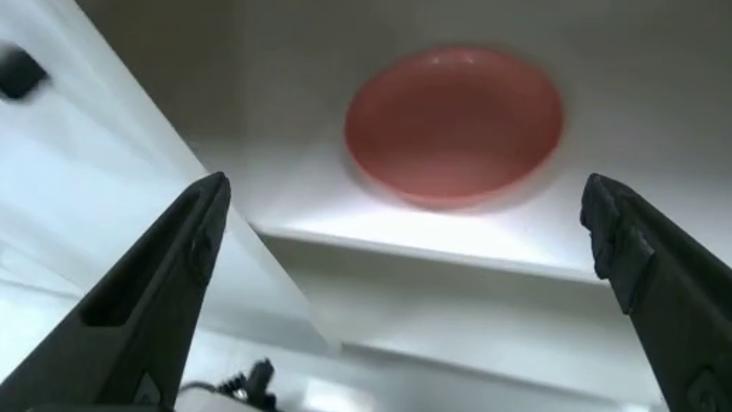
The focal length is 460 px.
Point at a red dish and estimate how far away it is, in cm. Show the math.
Location: (453, 127)
Edge pixels: (362, 170), (546, 78)
Apparent size = √((546 − 362)² + (170 − 78)²) = 206 px
Physical size ≈ 15.5 cm
Distance = focal length × physical size / apparent size = 460 × 15.5 / 206 = 34.6 cm
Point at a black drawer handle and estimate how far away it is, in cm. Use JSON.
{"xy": [14, 76], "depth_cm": 20.4}
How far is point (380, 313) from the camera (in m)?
0.59
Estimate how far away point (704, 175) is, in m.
0.31
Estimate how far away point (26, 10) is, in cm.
18.1
